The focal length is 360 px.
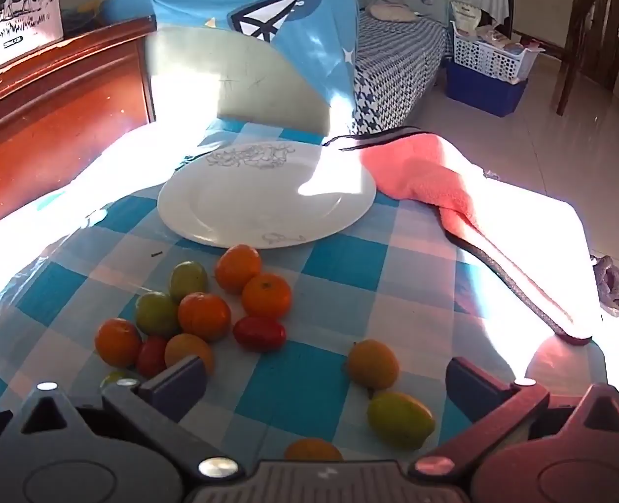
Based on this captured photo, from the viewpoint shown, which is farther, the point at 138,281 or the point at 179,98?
the point at 179,98

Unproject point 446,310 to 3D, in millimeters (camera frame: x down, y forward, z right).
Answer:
(41, 243, 96)

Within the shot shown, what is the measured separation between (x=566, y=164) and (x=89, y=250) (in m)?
1.622

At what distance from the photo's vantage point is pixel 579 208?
39.33 inches

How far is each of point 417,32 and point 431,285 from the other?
1270 millimetres

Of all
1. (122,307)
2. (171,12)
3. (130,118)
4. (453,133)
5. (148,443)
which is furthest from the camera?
(453,133)

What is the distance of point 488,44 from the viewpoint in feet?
4.388

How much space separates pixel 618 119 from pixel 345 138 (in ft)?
9.800

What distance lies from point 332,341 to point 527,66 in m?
1.745

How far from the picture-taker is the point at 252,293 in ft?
0.738

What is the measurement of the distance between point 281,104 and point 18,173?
1.147ft

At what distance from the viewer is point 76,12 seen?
0.468 m

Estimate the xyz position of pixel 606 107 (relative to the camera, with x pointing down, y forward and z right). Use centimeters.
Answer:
(-128.4, 218.8, 249.8)

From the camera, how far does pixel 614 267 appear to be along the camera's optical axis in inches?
24.49

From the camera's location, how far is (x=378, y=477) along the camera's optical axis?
52 millimetres

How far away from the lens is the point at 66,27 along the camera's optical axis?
475mm

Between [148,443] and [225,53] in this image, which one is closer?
[148,443]

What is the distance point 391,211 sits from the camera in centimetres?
33.3

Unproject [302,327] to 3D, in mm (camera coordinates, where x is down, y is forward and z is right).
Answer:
(48, 231, -5)

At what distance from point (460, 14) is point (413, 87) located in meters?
0.825

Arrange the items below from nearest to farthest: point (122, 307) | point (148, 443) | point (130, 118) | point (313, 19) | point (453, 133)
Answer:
point (148, 443)
point (122, 307)
point (313, 19)
point (130, 118)
point (453, 133)

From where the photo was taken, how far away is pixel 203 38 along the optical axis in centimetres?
43.3

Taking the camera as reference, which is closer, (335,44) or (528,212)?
(528,212)
